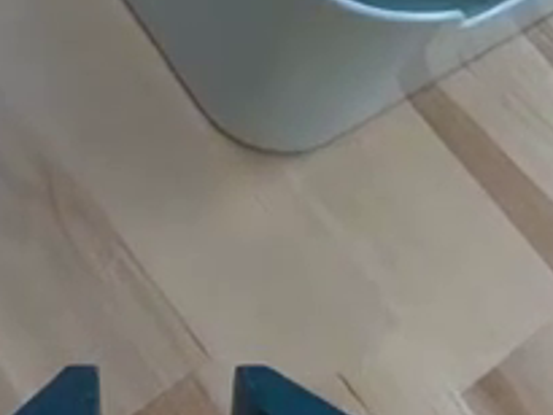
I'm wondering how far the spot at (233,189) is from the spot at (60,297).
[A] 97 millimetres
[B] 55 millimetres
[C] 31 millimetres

[B] 55 millimetres

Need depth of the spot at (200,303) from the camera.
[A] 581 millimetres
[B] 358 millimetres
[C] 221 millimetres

[C] 221 millimetres

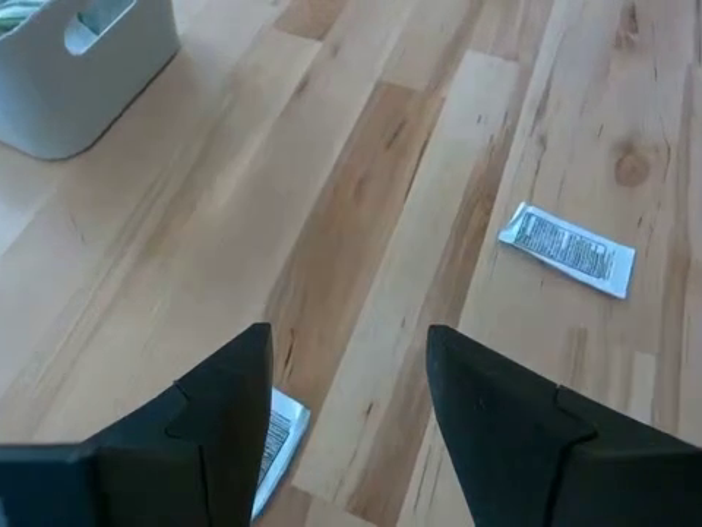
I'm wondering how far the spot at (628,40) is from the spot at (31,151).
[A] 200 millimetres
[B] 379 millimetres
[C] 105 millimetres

[B] 379 millimetres

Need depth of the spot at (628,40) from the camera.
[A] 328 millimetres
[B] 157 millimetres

[A] 328 millimetres

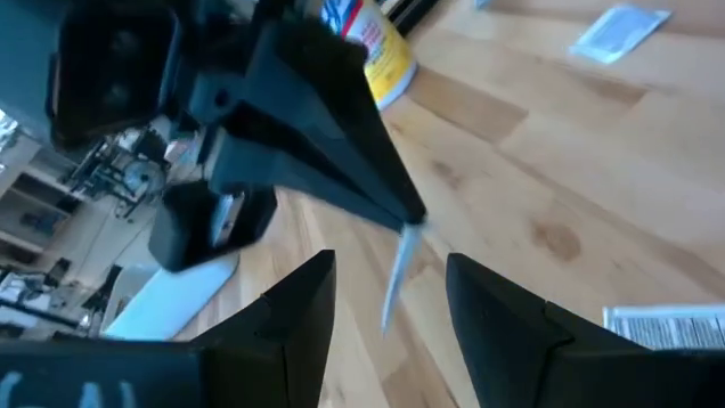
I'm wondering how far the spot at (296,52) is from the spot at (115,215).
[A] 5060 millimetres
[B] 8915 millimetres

[A] 5060 millimetres

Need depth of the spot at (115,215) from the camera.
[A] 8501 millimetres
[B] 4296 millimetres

[B] 4296 millimetres

